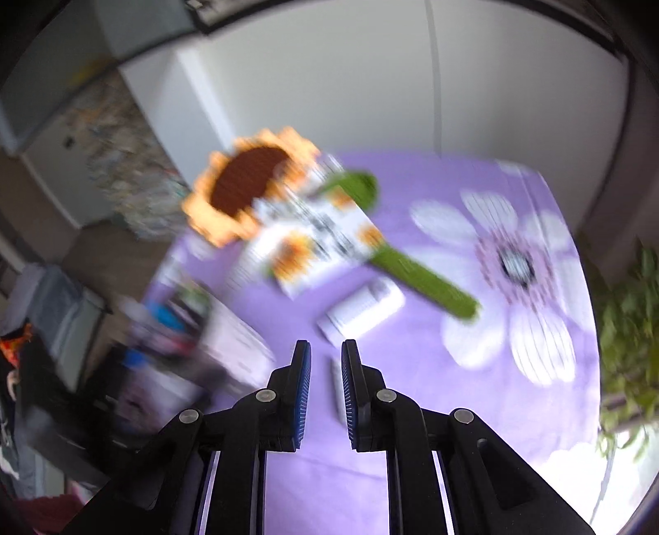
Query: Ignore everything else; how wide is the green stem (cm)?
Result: 2.4 centimetres
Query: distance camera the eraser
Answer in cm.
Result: 20.3 centimetres
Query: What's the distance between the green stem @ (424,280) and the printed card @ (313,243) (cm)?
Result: 11.4 centimetres
